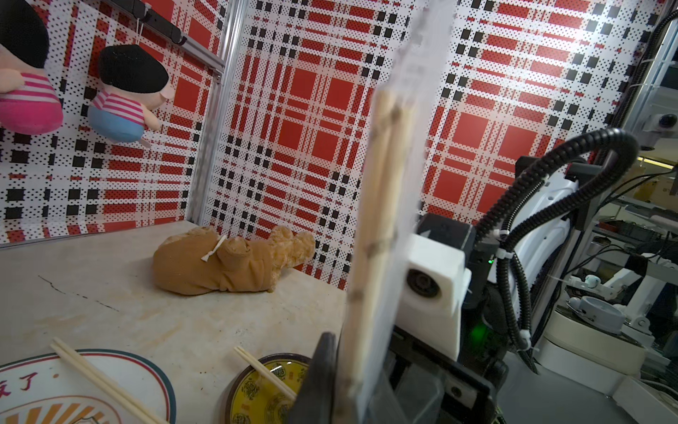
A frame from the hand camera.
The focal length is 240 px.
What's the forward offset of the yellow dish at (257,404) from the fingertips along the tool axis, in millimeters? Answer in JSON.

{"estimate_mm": 98}

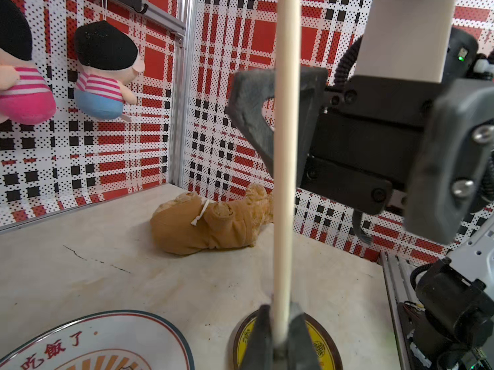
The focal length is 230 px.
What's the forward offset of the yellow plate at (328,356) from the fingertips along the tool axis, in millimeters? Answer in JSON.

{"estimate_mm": 125}

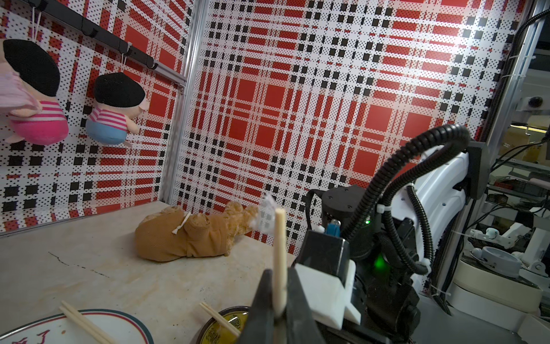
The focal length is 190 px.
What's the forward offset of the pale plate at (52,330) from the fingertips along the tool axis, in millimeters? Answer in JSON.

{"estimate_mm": 75}

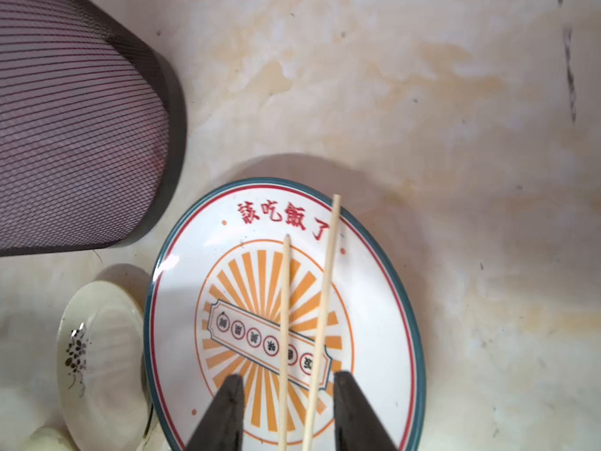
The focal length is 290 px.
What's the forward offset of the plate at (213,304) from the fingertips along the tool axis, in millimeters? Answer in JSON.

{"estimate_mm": 113}

